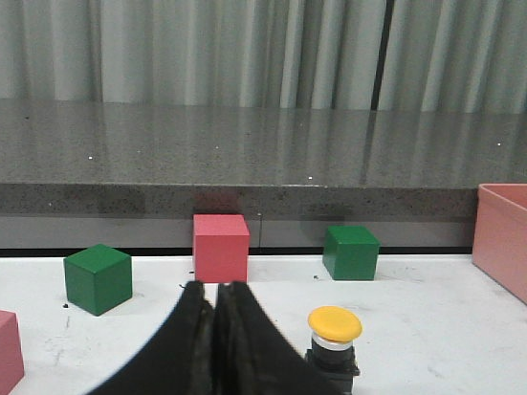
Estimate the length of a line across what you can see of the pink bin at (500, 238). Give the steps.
Actual size: about 12.0 cm
Edge pixels: (499, 184), (499, 282)
Size in the image = 282 - 184 = 98 px
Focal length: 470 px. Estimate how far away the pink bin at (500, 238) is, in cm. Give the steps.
Depth = focal length * actual size / size in the image = 470 * 12.0 / 98 = 57.6 cm
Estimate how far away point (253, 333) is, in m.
0.091
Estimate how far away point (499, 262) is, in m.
0.545
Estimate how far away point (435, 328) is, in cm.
46.6
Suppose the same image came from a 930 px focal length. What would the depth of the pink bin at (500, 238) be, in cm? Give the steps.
Depth = focal length * actual size / size in the image = 930 * 12.0 / 98 = 113.9 cm
